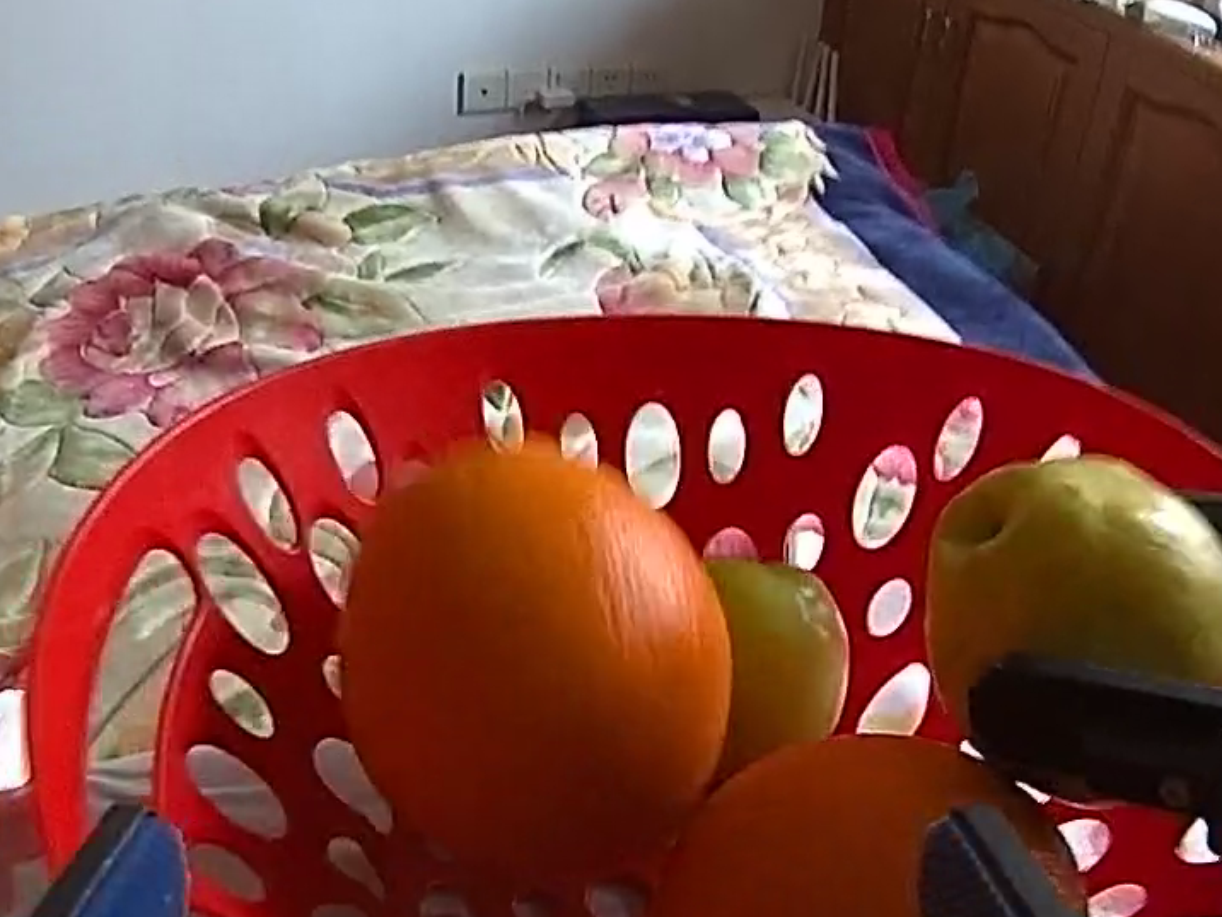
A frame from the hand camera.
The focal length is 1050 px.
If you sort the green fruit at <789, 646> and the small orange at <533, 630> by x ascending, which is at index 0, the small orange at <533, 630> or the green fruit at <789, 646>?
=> the small orange
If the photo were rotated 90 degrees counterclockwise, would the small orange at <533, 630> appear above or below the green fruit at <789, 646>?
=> below
